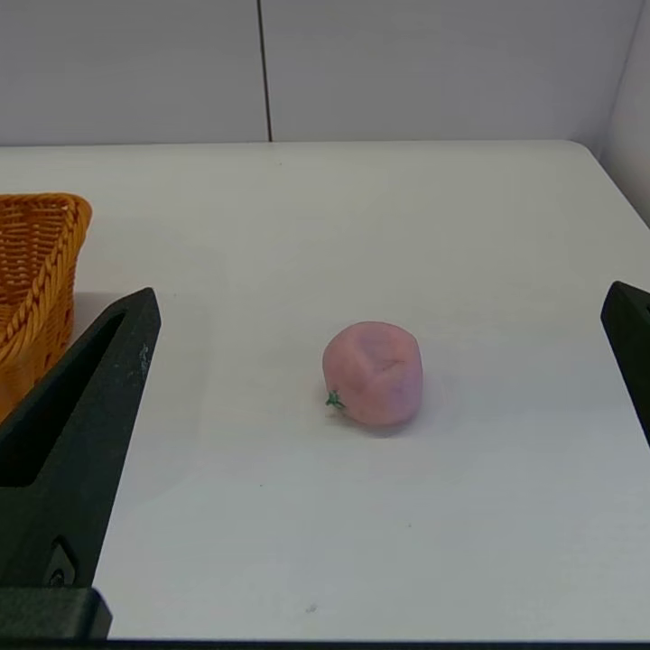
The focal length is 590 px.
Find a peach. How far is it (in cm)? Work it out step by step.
Location: (371, 362)
Edge pixels: (372, 322), (372, 425)
Size in the image = 425 - 322 = 103 px
True size: about 6.8 cm
Depth = focal length * true size / size in the image = 590 * 6.8 / 103 = 39.0 cm
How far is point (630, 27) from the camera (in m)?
0.610
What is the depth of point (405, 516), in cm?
34.4
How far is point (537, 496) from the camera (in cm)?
35.0
